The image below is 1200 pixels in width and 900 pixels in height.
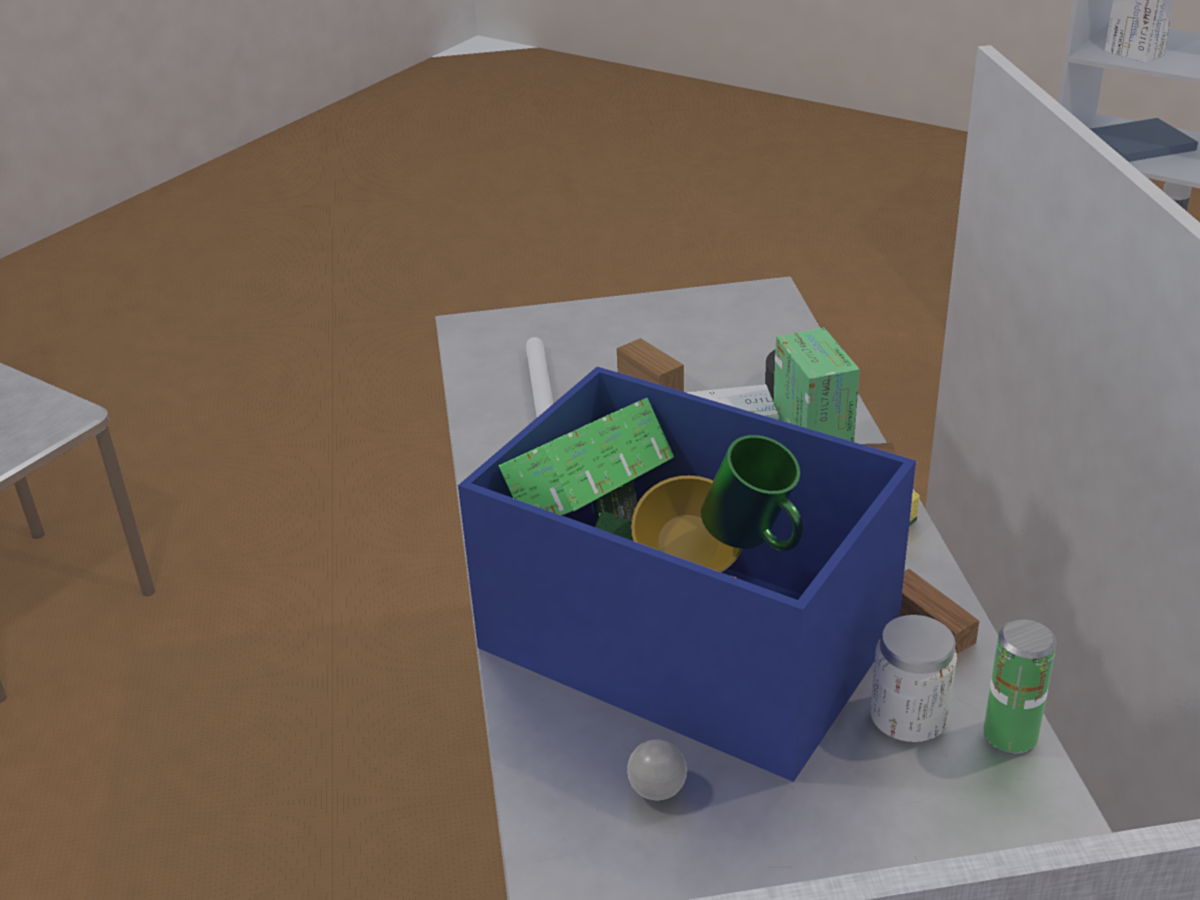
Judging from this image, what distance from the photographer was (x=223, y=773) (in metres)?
2.61

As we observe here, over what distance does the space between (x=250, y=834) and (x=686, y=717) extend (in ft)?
4.46

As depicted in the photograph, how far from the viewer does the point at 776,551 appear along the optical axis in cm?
157.1

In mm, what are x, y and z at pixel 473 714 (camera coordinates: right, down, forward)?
(-243, 508, 2711)

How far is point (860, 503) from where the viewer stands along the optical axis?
1.47 m

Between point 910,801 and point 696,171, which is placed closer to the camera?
point 910,801

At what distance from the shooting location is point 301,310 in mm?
4071

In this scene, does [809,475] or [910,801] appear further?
[809,475]

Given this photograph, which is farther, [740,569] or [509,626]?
[740,569]

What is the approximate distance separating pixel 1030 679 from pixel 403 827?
4.795 ft

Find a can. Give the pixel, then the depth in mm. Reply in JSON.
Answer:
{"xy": [1019, 685], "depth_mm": 1327}

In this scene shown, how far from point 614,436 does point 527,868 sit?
1.476 feet

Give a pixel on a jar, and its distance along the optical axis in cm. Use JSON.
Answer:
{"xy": [913, 678], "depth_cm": 134.7}

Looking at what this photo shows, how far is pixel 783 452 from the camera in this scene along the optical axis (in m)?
1.40

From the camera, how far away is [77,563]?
3.15 meters

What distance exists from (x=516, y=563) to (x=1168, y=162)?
2.23 metres

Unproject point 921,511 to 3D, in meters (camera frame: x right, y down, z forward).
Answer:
(0.388, 0.074, 1.705)

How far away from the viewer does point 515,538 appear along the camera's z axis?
1406 millimetres

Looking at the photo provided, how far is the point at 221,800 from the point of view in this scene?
100.77 inches
